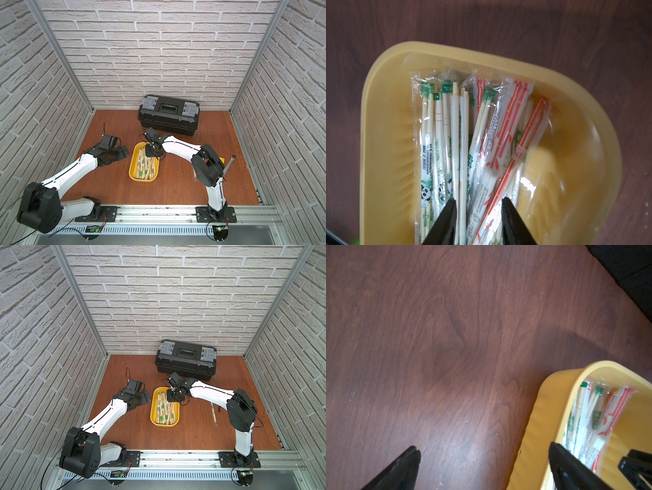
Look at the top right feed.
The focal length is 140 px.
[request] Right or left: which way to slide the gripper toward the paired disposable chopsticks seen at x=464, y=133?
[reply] Left.
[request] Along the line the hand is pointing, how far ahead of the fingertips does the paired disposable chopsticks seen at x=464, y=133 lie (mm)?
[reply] ~47 millimeters.
